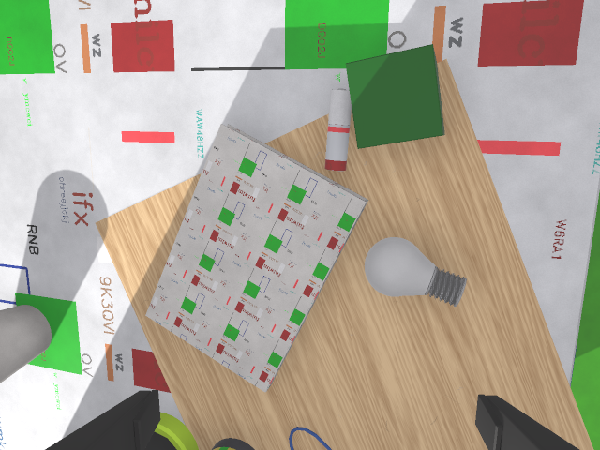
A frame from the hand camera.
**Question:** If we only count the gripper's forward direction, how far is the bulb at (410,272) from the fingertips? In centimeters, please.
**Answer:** 20.4

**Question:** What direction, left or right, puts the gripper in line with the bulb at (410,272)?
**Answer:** right

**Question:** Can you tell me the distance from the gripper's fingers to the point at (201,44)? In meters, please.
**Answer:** 0.360

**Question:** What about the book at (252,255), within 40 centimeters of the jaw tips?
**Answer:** Yep

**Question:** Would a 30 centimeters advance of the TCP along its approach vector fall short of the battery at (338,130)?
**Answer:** Nope

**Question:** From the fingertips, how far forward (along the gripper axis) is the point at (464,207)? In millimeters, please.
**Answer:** 237

